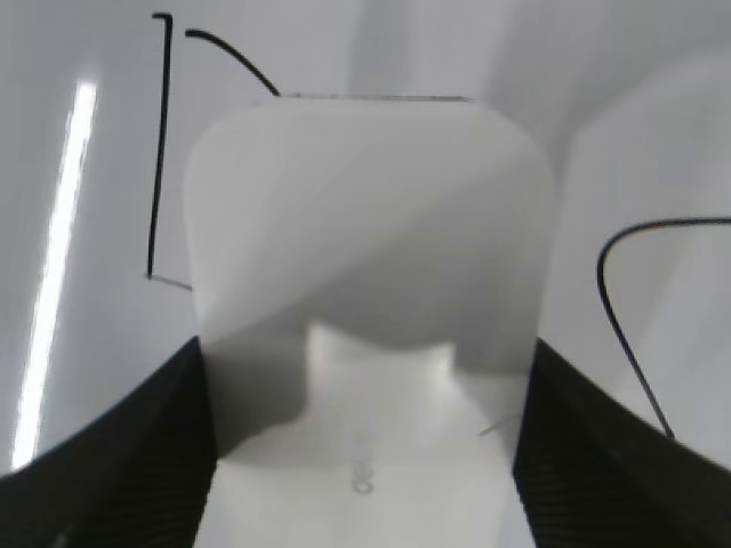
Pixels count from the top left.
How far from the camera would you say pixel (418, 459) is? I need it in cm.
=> Roughly 10.6 centimeters.
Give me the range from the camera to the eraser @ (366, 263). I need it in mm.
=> Its depth is about 95 millimeters.
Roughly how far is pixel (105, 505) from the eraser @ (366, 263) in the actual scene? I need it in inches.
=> They're about 2.0 inches apart.
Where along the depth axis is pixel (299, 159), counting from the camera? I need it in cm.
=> That's 9.1 centimeters.
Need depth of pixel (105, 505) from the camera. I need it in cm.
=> Approximately 6.5 centimeters.
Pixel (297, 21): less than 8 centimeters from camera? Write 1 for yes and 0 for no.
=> 0
